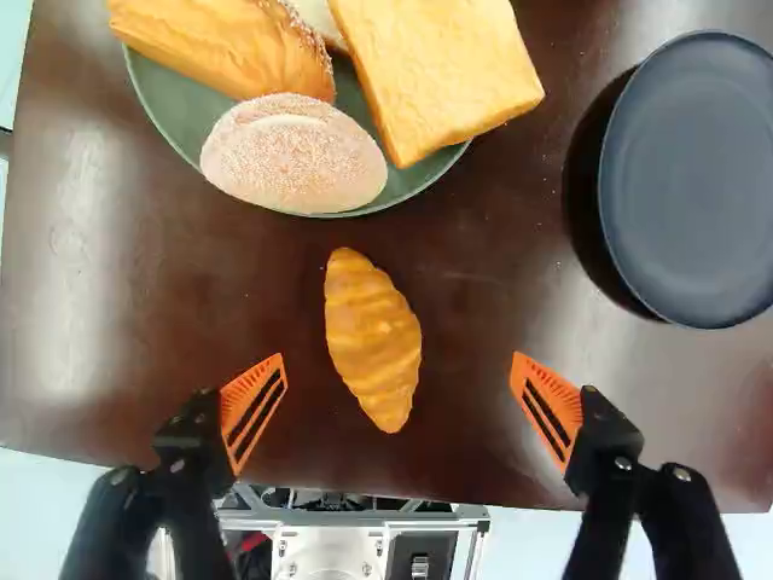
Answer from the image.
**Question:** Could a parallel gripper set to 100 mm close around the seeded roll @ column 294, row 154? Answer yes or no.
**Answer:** yes

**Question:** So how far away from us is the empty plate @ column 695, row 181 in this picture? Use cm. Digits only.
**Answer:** 25.1

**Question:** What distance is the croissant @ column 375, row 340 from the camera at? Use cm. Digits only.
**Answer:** 19.5

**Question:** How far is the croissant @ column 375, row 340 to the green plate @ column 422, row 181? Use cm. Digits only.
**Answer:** 12.2

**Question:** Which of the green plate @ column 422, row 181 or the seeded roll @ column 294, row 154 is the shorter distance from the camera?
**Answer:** seeded roll

